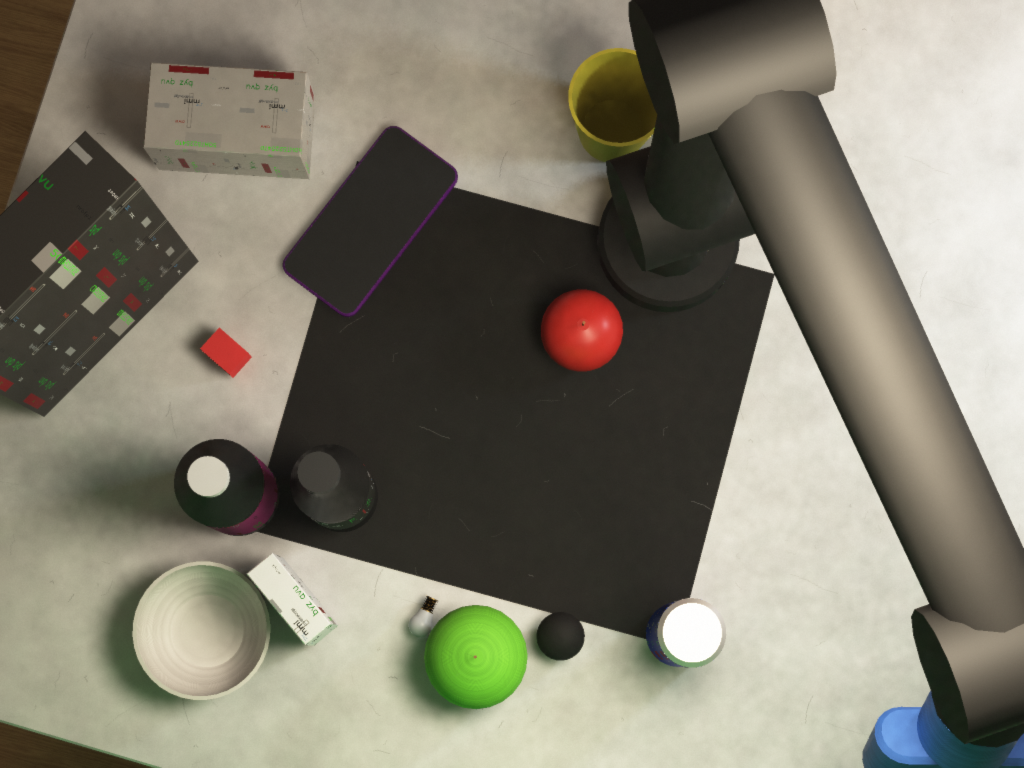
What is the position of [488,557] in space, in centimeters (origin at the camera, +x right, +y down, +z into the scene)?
(-2.0, 14.5, 172.5)

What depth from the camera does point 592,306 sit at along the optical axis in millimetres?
1693

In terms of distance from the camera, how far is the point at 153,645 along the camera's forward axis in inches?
66.79

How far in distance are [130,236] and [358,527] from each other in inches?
13.00

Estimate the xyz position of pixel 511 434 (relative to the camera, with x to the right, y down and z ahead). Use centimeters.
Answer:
(0.0, 4.2, 173.9)

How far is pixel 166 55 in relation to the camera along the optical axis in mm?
1780

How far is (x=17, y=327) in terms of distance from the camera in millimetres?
1493

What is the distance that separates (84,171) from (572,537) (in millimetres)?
524

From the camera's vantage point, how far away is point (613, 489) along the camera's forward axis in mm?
1733

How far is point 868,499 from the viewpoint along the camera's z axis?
173.4 cm

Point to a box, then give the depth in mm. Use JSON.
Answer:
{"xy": [229, 120], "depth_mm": 1690}

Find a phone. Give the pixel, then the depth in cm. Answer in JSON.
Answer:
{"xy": [370, 221], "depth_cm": 175.3}

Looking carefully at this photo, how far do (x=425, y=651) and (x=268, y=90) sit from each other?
47.5 cm

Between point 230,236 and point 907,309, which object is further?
point 230,236

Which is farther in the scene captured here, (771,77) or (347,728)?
(347,728)

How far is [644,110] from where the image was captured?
1.749m

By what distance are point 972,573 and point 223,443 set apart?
606 mm

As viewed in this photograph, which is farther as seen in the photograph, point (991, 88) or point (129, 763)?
point (129, 763)

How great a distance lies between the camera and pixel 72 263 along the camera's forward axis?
4.865 ft
